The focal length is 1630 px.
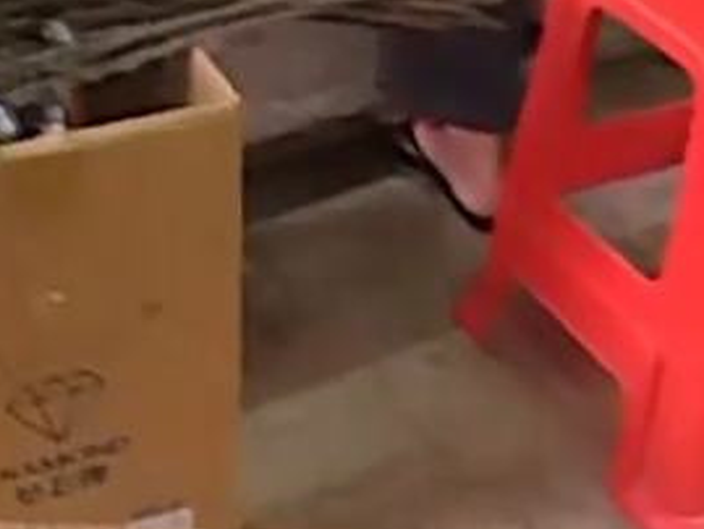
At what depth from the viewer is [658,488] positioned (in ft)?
4.614

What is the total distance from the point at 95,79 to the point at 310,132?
2.412ft

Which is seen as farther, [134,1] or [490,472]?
[490,472]

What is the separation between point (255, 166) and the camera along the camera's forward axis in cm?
172.3

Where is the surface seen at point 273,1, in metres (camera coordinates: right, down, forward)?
(-0.057, -0.192, 1.199)

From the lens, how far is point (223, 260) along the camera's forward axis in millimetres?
1123

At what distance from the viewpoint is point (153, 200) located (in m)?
1.050

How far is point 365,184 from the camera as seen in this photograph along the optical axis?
180.3 centimetres

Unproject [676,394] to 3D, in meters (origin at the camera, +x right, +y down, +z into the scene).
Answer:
(0.276, 0.111, 1.379)

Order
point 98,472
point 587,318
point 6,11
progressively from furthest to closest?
point 587,318 → point 98,472 → point 6,11

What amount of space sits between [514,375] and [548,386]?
0.128 ft

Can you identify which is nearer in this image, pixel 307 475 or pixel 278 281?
pixel 307 475

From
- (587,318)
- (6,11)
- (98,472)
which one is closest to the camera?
(6,11)

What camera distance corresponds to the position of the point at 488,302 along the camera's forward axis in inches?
61.96

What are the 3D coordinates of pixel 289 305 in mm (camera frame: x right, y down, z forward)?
(-65, 42, 1718)

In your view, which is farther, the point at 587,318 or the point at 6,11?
the point at 587,318

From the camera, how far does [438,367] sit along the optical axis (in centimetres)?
158.0

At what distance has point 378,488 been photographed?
1453 mm

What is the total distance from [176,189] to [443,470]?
1.713 feet

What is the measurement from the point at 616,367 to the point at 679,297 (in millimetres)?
110

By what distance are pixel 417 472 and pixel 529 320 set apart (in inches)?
7.72

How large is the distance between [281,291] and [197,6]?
1.941 feet

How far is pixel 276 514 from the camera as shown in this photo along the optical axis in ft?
4.614
